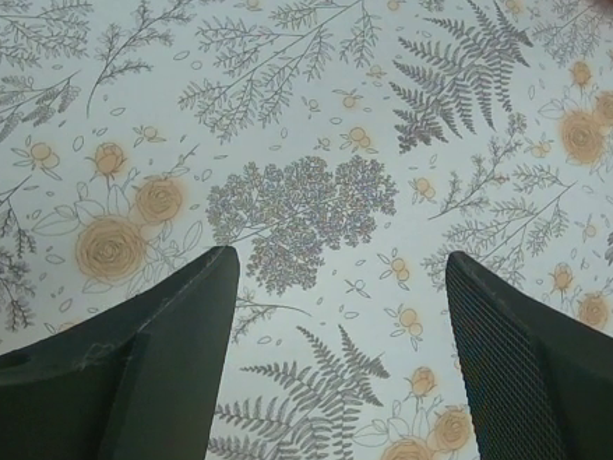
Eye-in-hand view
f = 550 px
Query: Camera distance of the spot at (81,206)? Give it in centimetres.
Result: 33.7cm.
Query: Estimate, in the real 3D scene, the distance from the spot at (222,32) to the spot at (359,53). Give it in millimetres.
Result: 98mm.
